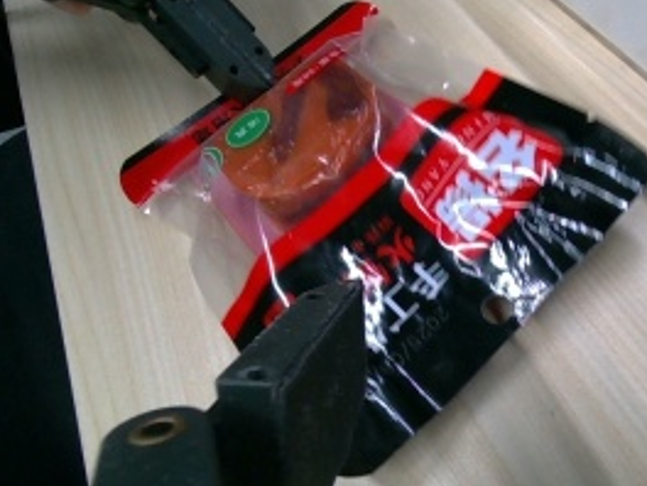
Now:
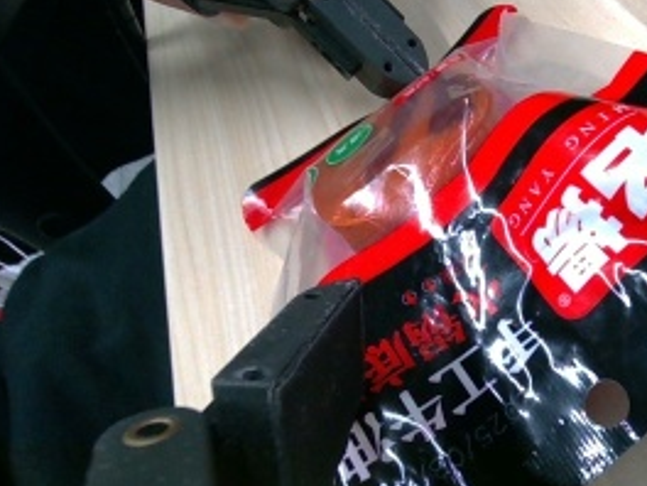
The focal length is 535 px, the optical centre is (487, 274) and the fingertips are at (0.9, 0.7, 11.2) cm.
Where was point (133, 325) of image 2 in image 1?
out of view
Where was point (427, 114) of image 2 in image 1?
[322, 103]
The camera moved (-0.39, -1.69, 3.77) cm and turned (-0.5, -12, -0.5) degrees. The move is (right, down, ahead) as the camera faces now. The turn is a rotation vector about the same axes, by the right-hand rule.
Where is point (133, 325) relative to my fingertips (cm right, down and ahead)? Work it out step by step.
Same point in image 1: out of view, so can't triangulate
Depth by eye ≈ 24.5 cm
Right of the camera ≈ -16.4 cm
Down from the camera ≈ 2.3 cm
From the fingertips = (right, down, depth) - fingertips = (-16.4, 2.3, 24.5) - (0.9, 0.7, 11.2) = (-17.3, 1.6, 13.3) cm
Between the fingers? no
